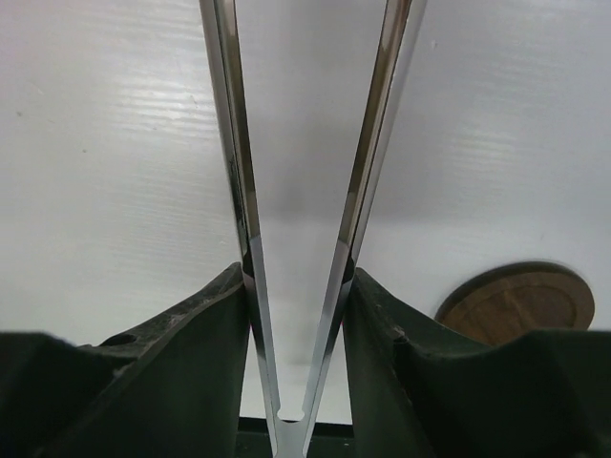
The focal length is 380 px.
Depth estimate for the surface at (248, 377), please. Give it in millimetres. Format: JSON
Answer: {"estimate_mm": 246}
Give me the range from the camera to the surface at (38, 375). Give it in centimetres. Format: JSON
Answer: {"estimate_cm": 3.3}
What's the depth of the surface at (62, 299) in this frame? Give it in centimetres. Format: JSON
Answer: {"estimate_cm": 20.4}
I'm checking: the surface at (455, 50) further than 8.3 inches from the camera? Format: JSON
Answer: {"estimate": false}
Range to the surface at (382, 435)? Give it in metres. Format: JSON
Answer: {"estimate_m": 0.077}
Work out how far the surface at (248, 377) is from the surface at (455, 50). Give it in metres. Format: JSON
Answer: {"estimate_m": 0.218}
